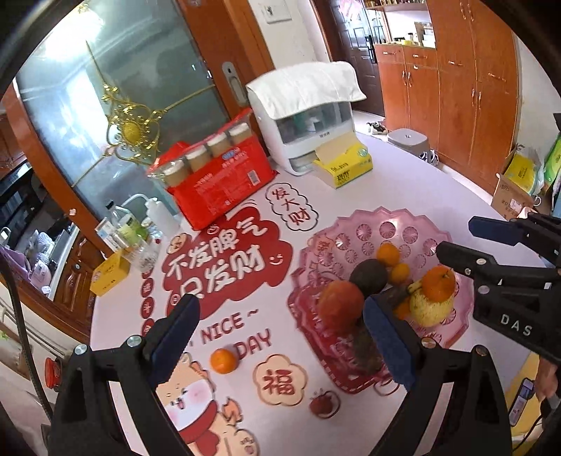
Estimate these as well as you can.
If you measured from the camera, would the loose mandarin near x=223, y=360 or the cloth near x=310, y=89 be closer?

The loose mandarin

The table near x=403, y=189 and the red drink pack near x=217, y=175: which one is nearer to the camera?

The table

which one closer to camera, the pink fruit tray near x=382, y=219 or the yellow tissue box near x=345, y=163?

The pink fruit tray

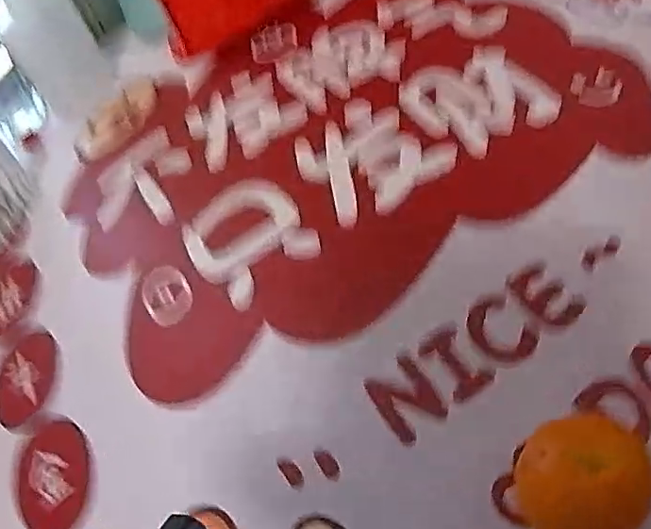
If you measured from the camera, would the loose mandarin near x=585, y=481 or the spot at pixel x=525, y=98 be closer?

The loose mandarin near x=585, y=481

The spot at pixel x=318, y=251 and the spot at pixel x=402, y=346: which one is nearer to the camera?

The spot at pixel x=402, y=346

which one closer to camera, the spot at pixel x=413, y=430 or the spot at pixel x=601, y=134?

The spot at pixel x=413, y=430

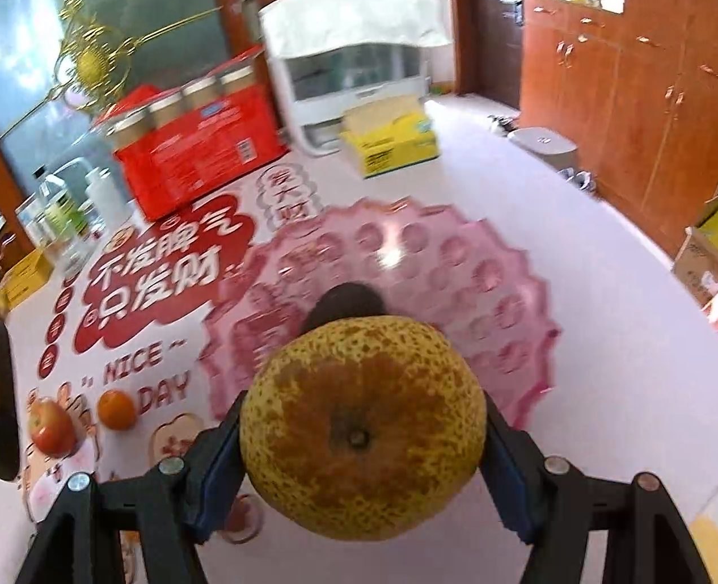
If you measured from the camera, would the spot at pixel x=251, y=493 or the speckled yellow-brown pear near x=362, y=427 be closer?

The speckled yellow-brown pear near x=362, y=427

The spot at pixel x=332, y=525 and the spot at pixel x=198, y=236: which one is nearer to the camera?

The spot at pixel x=332, y=525

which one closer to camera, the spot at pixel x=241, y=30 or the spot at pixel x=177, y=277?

The spot at pixel x=177, y=277

